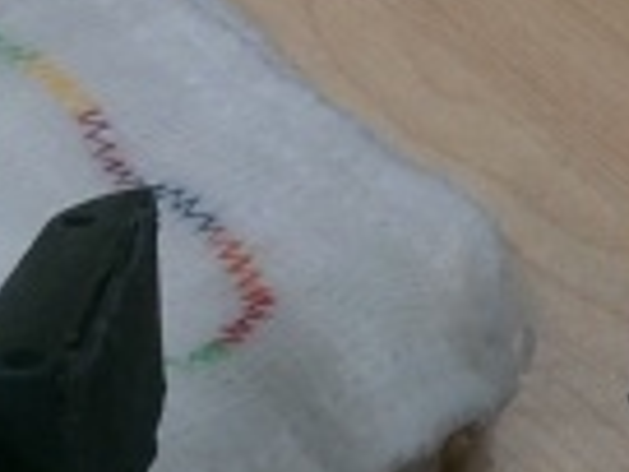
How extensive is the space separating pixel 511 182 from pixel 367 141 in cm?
2.5

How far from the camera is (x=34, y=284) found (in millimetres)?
77

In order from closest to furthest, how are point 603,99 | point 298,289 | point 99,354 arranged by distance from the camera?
point 99,354 < point 298,289 < point 603,99

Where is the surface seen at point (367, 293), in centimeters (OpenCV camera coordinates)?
(0.7, 0.7, 12.8)

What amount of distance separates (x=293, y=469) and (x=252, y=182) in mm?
40

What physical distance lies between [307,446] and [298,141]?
44 millimetres

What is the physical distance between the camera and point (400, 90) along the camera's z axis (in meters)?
0.16

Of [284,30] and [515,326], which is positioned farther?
[284,30]

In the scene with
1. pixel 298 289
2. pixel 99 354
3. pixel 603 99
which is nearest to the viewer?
pixel 99 354

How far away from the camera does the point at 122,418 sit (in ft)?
0.25

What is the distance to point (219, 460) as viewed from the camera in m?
0.11

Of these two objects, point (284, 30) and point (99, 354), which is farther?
point (284, 30)

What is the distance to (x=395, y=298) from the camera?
0.13 m

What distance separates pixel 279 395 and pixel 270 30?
66 millimetres

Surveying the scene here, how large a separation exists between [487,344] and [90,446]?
0.07 metres

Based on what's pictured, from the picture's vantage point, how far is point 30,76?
0.14 m

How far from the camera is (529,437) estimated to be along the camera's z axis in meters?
0.14

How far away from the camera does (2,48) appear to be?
0.476ft

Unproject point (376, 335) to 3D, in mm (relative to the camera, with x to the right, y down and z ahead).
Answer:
(8, 12, 125)

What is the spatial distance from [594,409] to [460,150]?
0.141ft

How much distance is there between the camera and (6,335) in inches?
2.77

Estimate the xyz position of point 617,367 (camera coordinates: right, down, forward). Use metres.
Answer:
(0.042, 0.018, 0.142)
